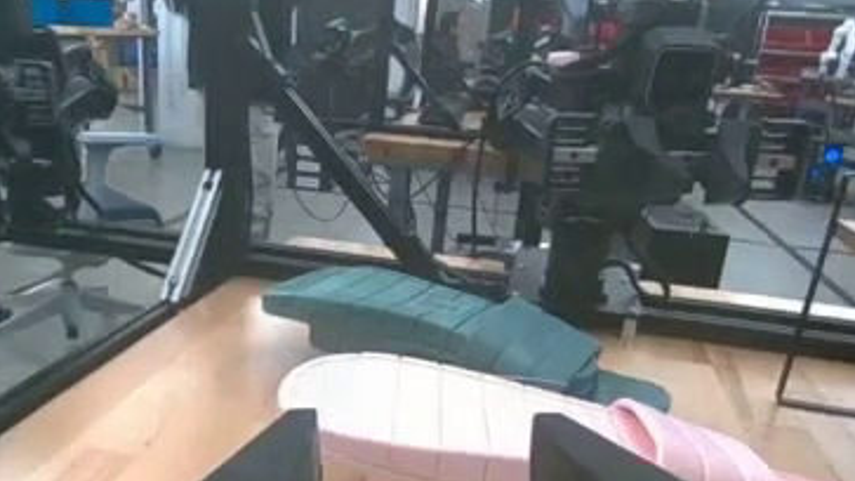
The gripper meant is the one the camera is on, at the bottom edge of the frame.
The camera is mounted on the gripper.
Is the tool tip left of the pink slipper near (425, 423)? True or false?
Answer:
True
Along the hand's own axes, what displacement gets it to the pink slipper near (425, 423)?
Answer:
Right by 2.8 centimeters, down by 12.4 centimeters, forward by 26.1 centimeters
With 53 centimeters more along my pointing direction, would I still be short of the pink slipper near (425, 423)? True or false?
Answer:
False
